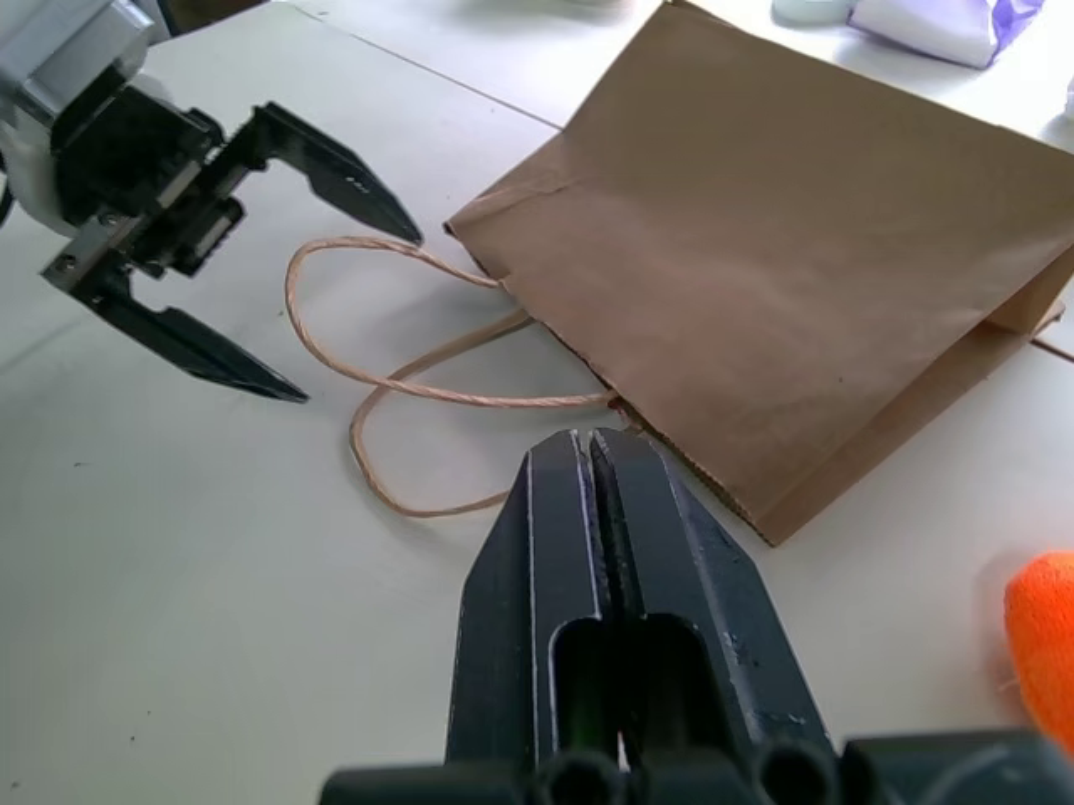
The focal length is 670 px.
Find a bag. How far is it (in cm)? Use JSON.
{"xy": [784, 250], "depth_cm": 24.1}
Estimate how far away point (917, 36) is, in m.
0.396
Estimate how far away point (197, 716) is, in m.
0.194
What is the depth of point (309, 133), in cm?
24.5
